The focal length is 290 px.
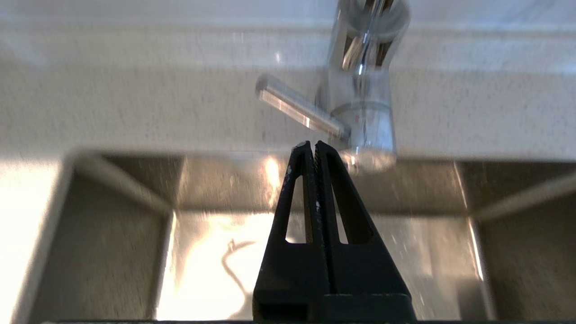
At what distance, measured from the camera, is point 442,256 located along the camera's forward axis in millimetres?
448

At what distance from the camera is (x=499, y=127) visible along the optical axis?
259 millimetres

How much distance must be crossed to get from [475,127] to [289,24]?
184 mm

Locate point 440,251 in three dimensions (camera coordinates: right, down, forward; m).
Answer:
(0.236, 0.131, 0.451)

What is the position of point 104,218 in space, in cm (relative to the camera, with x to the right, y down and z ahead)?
(-19.8, 5.6, 31.4)

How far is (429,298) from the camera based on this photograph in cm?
43.3

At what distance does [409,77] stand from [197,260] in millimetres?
384

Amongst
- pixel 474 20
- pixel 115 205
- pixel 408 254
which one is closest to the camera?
pixel 474 20

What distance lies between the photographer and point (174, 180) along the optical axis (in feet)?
1.06

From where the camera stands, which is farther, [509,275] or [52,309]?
[509,275]

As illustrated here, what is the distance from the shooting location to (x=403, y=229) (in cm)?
46.6

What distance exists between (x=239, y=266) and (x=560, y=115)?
0.42m

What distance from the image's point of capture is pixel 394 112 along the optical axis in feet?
0.83

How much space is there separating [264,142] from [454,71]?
189 mm

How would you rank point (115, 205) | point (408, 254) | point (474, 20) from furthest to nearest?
point (408, 254), point (115, 205), point (474, 20)

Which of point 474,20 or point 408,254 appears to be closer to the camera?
point 474,20

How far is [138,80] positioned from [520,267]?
478mm

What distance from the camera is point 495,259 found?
1.299ft

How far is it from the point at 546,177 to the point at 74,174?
0.45 metres

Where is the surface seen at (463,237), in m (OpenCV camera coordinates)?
(0.270, 0.109, 0.447)

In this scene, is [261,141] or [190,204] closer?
[261,141]

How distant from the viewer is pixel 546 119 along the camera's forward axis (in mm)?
264

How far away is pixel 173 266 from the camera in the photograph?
0.45 meters
